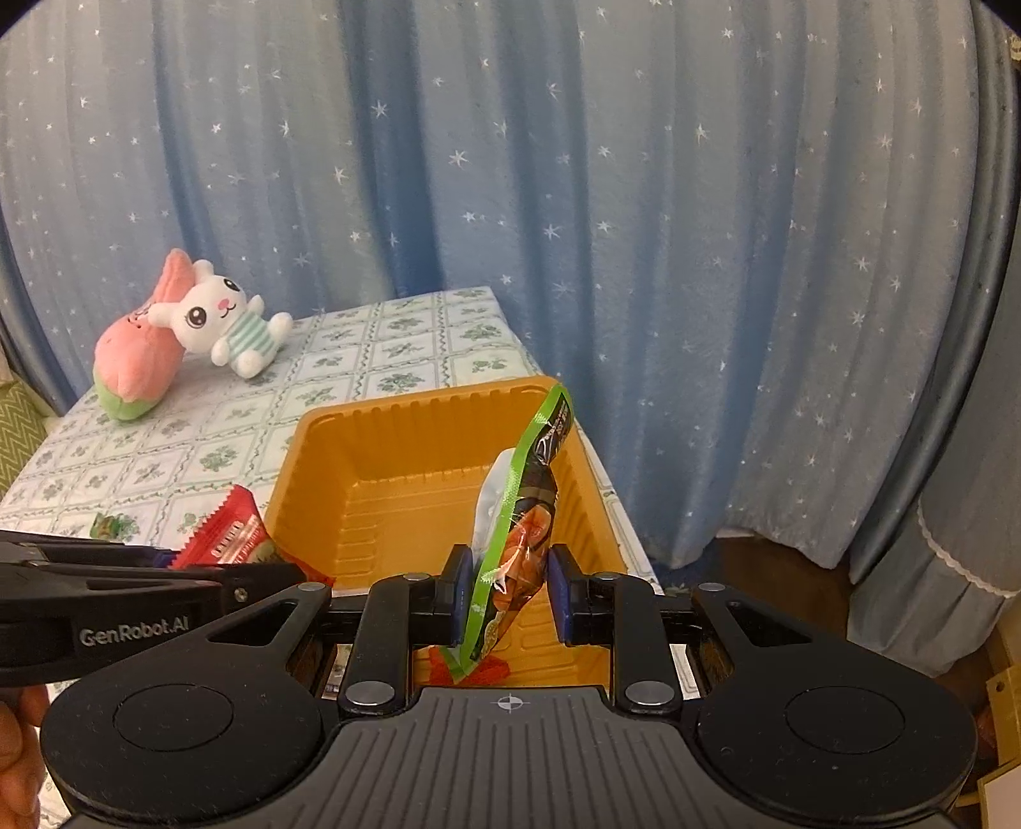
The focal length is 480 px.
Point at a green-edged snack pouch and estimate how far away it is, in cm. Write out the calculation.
Pixel: (512, 565)
Edges: (490, 527), (547, 547)
Apparent span = sqrt((547 - 490)^2 + (547 - 527)^2) = 60 px
True span: about 1.7 cm
Distance = focal length * true span / apparent span = 480 * 1.7 / 60 = 13.6 cm
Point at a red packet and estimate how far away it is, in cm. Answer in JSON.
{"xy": [231, 536], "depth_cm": 16.1}
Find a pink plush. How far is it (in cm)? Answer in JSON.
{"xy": [140, 358], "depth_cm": 45.7}
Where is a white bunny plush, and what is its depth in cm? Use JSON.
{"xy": [214, 317], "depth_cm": 50.6}
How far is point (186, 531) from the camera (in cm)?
35.5
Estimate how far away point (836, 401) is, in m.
0.855
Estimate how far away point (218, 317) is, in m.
0.510
